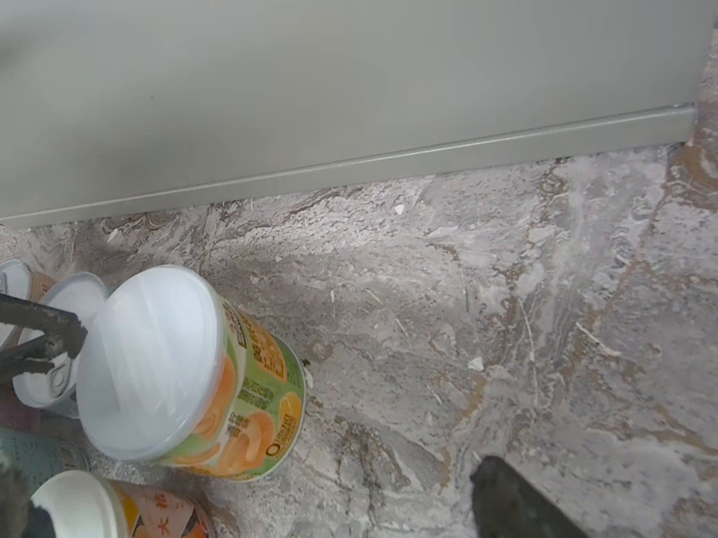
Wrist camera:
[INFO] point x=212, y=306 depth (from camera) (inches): 7.1
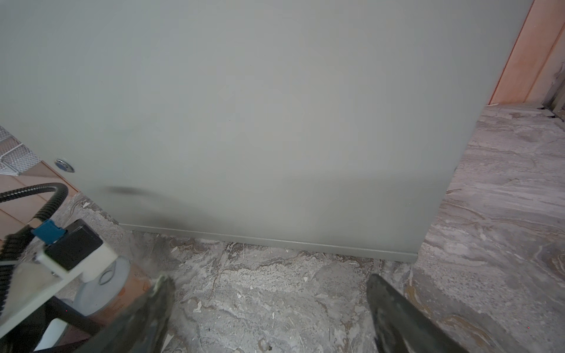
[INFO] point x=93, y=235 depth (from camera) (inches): 7.2
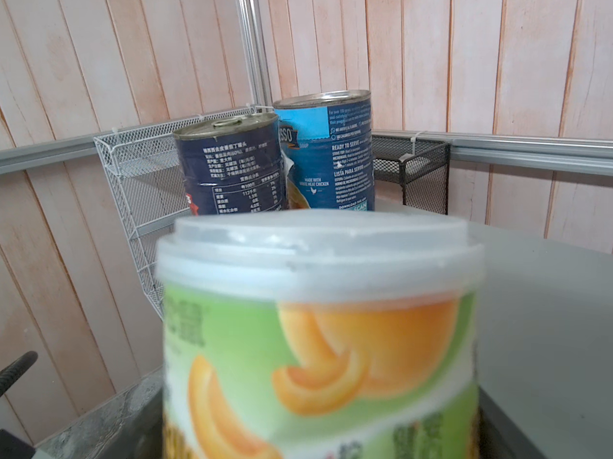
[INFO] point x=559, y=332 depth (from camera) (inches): 6.6
